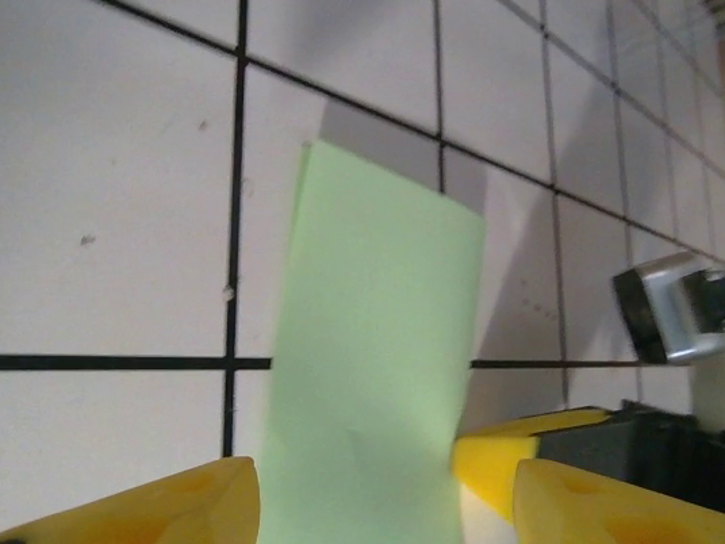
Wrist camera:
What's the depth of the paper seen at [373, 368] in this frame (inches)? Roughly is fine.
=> 8 inches
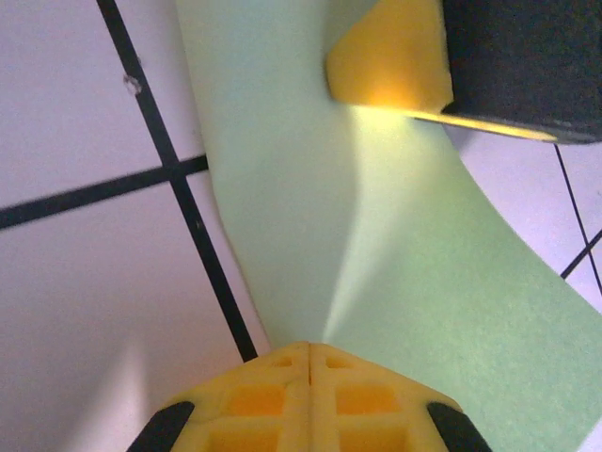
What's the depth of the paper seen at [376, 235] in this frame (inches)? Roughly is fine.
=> 5 inches
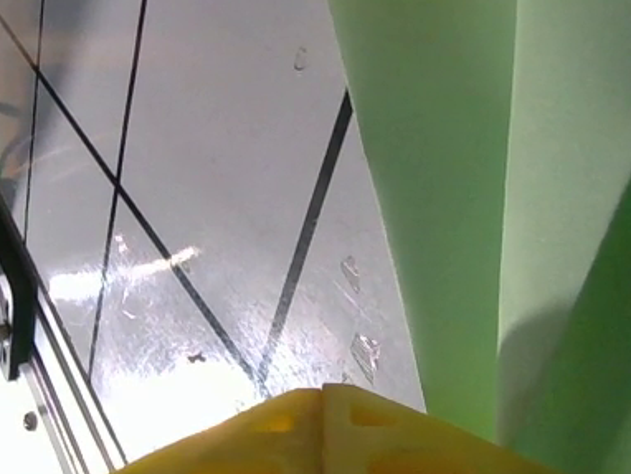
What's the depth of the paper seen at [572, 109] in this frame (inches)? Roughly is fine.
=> 4 inches
